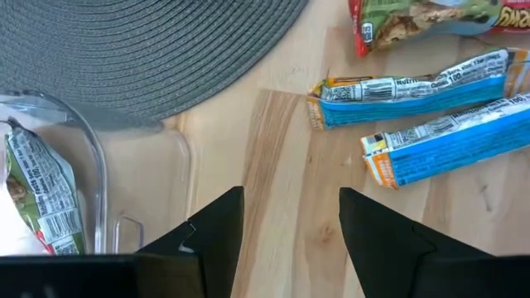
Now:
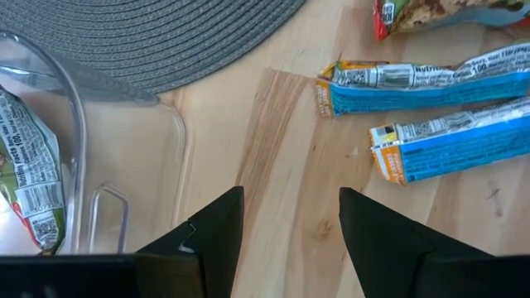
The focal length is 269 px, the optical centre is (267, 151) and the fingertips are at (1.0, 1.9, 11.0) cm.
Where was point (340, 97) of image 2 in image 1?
[330, 112]
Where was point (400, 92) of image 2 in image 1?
[384, 104]
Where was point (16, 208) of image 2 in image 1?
[39, 235]
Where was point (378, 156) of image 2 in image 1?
[371, 163]
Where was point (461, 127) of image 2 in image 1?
[444, 132]
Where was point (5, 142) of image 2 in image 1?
[26, 175]
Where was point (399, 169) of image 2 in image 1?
[390, 174]
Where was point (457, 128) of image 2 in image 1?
[440, 133]
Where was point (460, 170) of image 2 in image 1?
[446, 172]
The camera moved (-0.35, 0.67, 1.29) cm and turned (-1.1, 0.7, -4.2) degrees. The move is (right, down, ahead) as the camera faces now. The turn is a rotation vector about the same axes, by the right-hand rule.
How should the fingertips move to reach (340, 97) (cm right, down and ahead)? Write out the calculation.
Same point in image 1: (330, 112)
Lens distortion: small
Without the rotation = (330, 112) rotated by (1.1, -0.7, 4.2) degrees = (330, 111)
Disparity in y = 111 − 97 = 14 px
Pixels from centre = 111 − 151 = -40 px
Depth = (focal length × move down − pixels from centre × move ahead) ÷ disparity = (269 × 0.67 − (-40) × 1.29) ÷ 14 = (180.23 − (-51.6)) ÷ 14 = 231.83 ÷ 14 = 16.6 cm
Right of the camera = (x − centre x) × depth ÷ focal length = (340 − 267) × 16.6 ÷ 269 = 4.5 cm
Down from the camera = (y − centre y) × depth ÷ focal length = (97 − 151) × 16.6 ÷ 269 = -3.3 cm
From the fingertips = (right, down, depth) − fingertips = (4.5, -3.3, 16.6) − (1.0, 1.9, 11.0) = (3.5, -5.2, 5.6) cm
Between the fingers? no
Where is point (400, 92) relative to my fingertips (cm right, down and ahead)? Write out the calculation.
Same point in image 1: (384, 104)
Lens distortion: small
Without the rotation = (384, 104) rotated by (1.1, -0.7, 4.2) degrees = (384, 108)
Disparity in x = 384 − 400 = -16 px
Pixels from centre = 384 − 267 = 117 px
Depth = (focal length × move right − pixels from centre × move ahead) ÷ disparity = (269 × (-0.35) − 117 × 1.29) ÷ (-16) = (-94.15 − 150.93) ÷ (-16) = -245.08 ÷ (-16) = 15.3 cm
Right of the camera = (x − centre x) × depth ÷ focal length = (400 − 267) × 15.3 ÷ 269 = 7.6 cm
Down from the camera = (y − centre y) × depth ÷ focal length = (92 − 151) × 15.3 ÷ 269 = -3.4 cm
From the fingertips = (right, down, depth) − fingertips = (7.6, -3.4, 15.3) − (1.0, 1.9, 11.0) = (6.6, -5.3, 4.3) cm
Between the fingers? no
